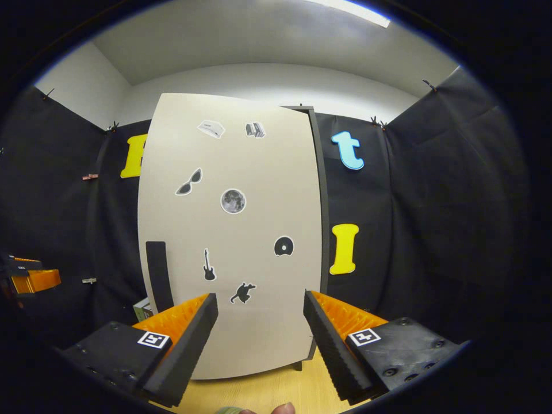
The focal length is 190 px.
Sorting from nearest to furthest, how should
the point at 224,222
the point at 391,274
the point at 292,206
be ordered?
the point at 224,222 → the point at 292,206 → the point at 391,274

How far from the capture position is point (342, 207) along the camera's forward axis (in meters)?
0.93

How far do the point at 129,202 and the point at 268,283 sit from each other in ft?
2.85

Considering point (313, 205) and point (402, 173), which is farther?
point (402, 173)

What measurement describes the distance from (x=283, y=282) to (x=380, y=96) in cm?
178.3

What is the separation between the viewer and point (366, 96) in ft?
3.67

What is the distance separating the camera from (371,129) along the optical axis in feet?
3.36

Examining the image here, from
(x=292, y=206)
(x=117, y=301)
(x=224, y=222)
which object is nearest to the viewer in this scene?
(x=224, y=222)

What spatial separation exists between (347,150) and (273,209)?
0.82 meters

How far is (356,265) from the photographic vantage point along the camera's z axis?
920mm

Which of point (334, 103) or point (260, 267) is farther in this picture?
point (334, 103)

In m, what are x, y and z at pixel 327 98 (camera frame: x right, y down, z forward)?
(0.369, -0.833, 1.021)

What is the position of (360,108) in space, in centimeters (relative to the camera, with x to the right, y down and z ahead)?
(63.8, -80.9, 107.1)

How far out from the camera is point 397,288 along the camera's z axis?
2.662ft

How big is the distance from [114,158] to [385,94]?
2.20 meters

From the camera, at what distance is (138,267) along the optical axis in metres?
0.72

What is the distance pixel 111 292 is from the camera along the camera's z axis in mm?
629

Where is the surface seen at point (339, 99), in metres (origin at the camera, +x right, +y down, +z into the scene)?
(0.467, -0.852, 1.041)

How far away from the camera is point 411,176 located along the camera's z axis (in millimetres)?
800

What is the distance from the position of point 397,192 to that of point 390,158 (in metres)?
0.25

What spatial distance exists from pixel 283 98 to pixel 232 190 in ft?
3.21

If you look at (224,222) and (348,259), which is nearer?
(224,222)

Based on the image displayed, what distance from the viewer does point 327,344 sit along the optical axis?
0.242 feet
